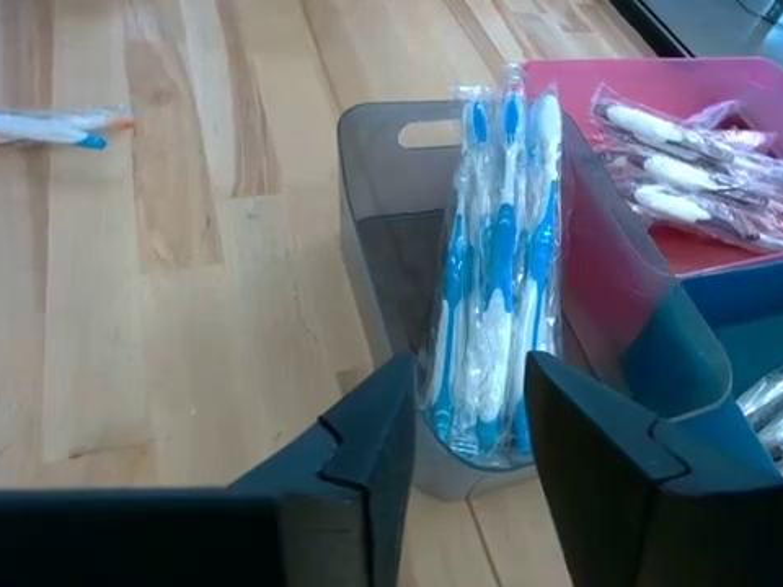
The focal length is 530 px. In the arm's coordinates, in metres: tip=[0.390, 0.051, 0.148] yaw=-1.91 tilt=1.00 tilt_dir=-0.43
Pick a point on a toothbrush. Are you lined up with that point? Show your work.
Toothbrush: at (4, 123)
Spot straight below the gripper: (404, 540)
Error right in the image ≈ -0.250 m
Error up in the image ≈ 0.212 m
Image right, in the arm's axes = (cos(yaw), sin(yaw)) = (cos(-1.91), sin(-1.91)) = (-0.333, -0.943)
Image up, in the arm's axes = (-sin(yaw), cos(yaw)) = (0.943, -0.333)
Move = error right · image right + error up · image up = -0.250 · (-0.333, -0.943) + 0.212 · (0.943, -0.333) = (0.283, 0.165) m
Target = tip + move = (0.390, 0.051) + (0.283, 0.165) = (0.673, 0.216) m
Distance to move = √(0.283² + 0.165²) = 0.328 m
Lined up (within 0.02 m)? 0.328 ≥ 0.02, so no
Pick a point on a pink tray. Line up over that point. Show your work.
Pink tray: at (674, 83)
Spot straight below the gripper: (404, 540)
Error right in the image ≈ 0.198 m
Error up in the image ≈ 0.330 m
Image right, in the arm's axes = (cos(yaw), sin(yaw)) = (cos(-1.91), sin(-1.91)) = (-0.333, -0.943)
Image up, in the arm's axes = (-sin(yaw), cos(yaw)) = (0.943, -0.333)
Move = error right · image right + error up · image up = 0.198 · (-0.333, -0.943) + 0.330 · (0.943, -0.333) = (0.245, -0.297) m
Target = tip + move = (0.390, 0.051) + (0.245, -0.297) = (0.635, -0.246) m
Distance to move = √(0.245² + (-0.297)²) = 0.385 m
Lined up before the move (within 0.02 m)? 0.385 ≥ 0.02, so no
